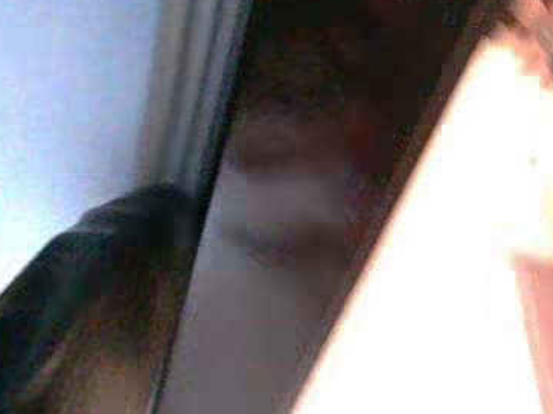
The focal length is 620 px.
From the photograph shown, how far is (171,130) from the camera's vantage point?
0.091 metres

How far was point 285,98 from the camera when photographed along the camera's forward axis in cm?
7.7

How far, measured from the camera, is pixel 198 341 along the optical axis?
0.108 m

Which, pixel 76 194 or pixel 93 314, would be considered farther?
pixel 76 194

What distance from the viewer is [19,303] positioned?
65mm

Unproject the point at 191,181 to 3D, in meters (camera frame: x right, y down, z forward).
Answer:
(-0.012, -0.004, 0.093)

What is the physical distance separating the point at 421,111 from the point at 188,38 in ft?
0.108

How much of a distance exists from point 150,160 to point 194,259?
17 millimetres

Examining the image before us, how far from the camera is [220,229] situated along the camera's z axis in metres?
0.093

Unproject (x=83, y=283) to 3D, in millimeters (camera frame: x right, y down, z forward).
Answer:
(-20, 8, 68)

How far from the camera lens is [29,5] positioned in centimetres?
8.8

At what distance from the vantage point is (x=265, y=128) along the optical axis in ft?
0.266

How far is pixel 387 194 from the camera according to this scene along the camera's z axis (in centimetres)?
7.7

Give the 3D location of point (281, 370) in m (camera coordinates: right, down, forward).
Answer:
(0.001, 0.027, 0.103)

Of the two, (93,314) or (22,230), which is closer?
(93,314)

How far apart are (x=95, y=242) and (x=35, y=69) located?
0.115ft

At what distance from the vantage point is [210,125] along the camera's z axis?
0.087m

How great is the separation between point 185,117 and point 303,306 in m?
0.032

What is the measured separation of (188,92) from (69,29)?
19 millimetres

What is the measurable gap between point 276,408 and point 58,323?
0.182 ft

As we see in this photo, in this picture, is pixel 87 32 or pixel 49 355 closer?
pixel 49 355
